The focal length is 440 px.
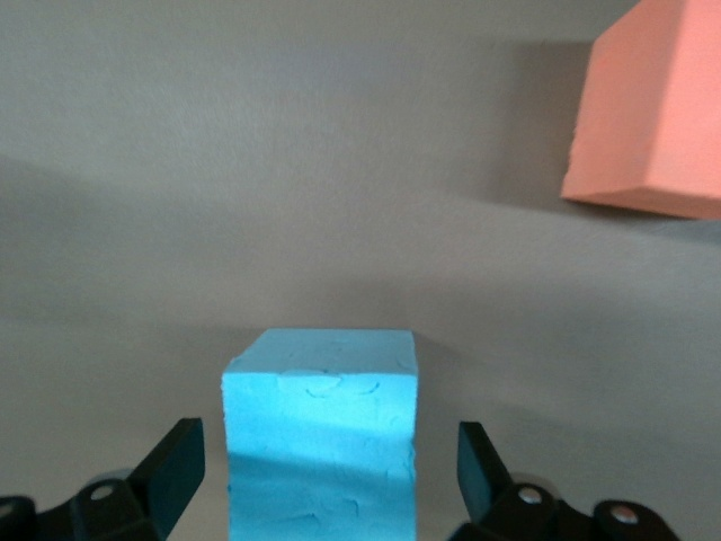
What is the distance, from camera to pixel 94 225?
0.188 metres

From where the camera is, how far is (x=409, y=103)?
17.5 cm

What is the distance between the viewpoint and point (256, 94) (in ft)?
0.584

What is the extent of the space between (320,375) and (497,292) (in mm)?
89

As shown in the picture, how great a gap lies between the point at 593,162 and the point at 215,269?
15.4cm

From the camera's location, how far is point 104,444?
20.0 centimetres

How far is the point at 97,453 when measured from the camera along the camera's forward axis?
0.201 metres

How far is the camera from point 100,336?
194 mm

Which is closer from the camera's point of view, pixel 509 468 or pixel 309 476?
pixel 309 476

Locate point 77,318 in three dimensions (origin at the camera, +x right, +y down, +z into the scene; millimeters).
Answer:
(-128, 21, 194)

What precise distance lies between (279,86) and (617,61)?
12.4 centimetres

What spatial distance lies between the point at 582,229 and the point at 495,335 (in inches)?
2.21

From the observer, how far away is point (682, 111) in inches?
4.68

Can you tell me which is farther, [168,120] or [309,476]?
[168,120]

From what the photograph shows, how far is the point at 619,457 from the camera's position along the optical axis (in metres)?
0.187

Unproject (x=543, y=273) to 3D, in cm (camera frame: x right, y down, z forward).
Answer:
(7.5, 0.0, 18.0)

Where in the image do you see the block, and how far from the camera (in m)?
[321,428], 0.132 m
